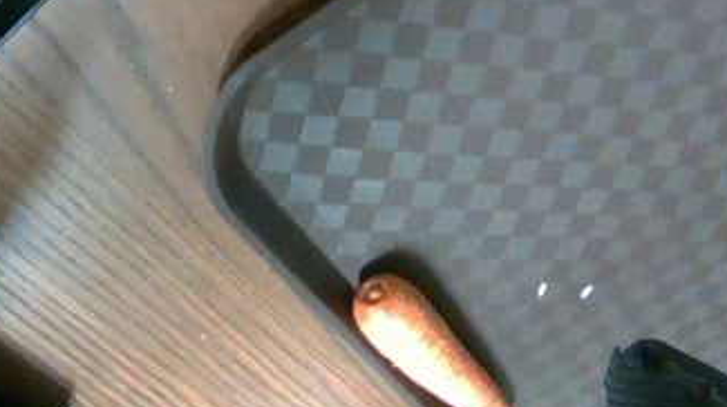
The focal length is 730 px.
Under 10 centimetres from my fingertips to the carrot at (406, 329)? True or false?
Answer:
false
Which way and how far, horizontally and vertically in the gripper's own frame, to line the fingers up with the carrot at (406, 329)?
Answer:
right: 5.8 centimetres; down: 12.6 centimetres
